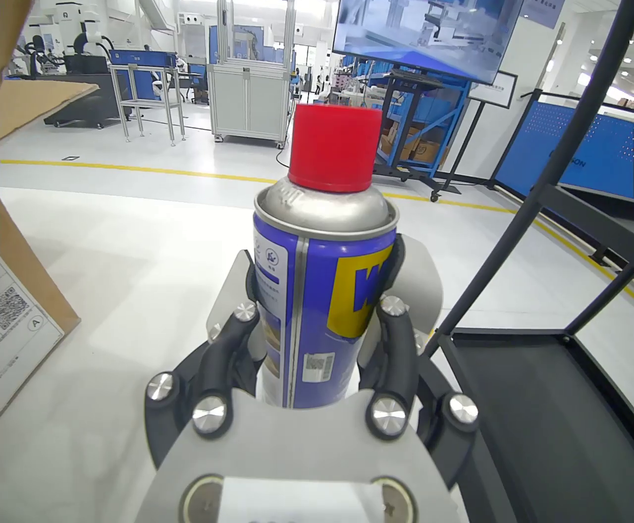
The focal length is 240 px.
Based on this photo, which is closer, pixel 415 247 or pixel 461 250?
pixel 415 247

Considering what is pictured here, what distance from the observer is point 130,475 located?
0.144 metres

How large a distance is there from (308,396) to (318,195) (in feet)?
0.327

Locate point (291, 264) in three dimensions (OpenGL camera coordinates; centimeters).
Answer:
(-0.6, -0.6, -8.7)

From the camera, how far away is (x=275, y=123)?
293.8 centimetres

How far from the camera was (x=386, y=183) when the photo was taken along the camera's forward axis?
8.367 feet

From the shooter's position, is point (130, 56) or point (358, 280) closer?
point (358, 280)

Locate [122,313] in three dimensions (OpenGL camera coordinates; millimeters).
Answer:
(-196, -69, -245)

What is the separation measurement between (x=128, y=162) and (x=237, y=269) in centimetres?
277.7

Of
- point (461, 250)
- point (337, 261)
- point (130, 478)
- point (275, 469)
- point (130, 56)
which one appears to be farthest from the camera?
point (130, 56)

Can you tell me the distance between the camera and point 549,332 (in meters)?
0.519

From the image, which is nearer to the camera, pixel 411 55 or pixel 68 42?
pixel 411 55

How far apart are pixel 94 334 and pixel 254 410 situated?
0.845ft

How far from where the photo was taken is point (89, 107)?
2.912m

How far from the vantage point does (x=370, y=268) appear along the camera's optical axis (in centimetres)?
9.0

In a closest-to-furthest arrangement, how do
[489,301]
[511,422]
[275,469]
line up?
[275,469] < [511,422] < [489,301]

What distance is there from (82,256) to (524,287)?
1.975 metres

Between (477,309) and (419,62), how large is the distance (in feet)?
6.471

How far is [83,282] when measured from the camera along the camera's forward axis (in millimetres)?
270

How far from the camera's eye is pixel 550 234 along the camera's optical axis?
2020mm

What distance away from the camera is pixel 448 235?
1780mm

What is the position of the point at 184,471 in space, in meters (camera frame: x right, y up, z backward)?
(-0.027, -0.049, -0.048)

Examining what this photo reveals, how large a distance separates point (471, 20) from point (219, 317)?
276.7 cm
